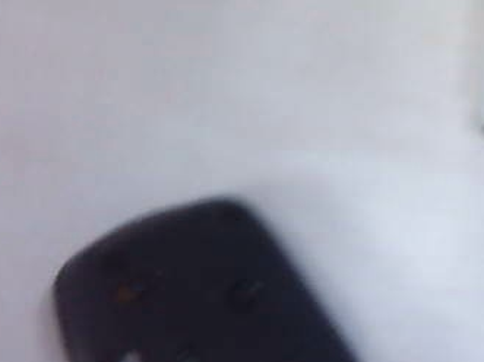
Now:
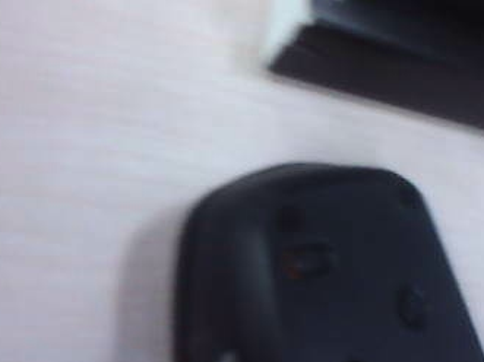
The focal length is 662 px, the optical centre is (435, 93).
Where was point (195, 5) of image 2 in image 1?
[443, 90]
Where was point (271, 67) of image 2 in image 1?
out of view
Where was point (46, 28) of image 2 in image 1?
[366, 105]
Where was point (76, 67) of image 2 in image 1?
[381, 127]
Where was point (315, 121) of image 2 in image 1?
out of view
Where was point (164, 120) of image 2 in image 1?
[426, 159]
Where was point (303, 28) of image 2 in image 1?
out of view
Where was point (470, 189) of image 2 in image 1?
out of view
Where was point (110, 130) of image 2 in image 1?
[398, 163]
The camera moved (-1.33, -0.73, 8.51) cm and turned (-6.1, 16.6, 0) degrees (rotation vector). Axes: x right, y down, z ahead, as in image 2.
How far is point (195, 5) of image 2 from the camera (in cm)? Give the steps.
Same point in image 1: (443, 90)
Lens distortion: small
With the camera's turn undone = (443, 90) rotated by (6.1, -16.6, 0) degrees = (246, 17)
Disparity in x = 246 − 195 = 51 px
Pixels from centre = 246 − 435 = -189 px
Depth = (focal length × move right − pixels from centre × move ahead) / disparity = (662 × (-1.33) − (-189) × 8.51) / 51 = (-880.46 − (-1608.39)) / 51 = 727.93 / 51 = 14.3 cm
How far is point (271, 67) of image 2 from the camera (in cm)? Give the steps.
Same point in image 1: out of view, so can't triangulate
Depth by eye ≈ 15.0 cm
